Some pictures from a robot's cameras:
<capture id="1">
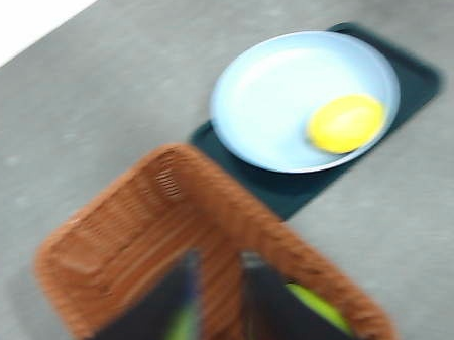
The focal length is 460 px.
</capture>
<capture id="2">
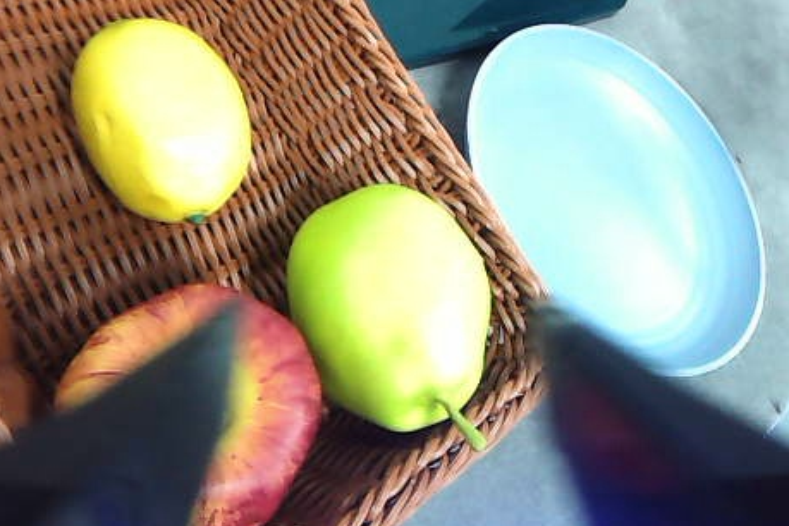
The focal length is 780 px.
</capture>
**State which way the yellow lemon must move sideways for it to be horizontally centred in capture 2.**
Right

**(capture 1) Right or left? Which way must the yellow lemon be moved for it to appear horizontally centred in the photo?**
Left

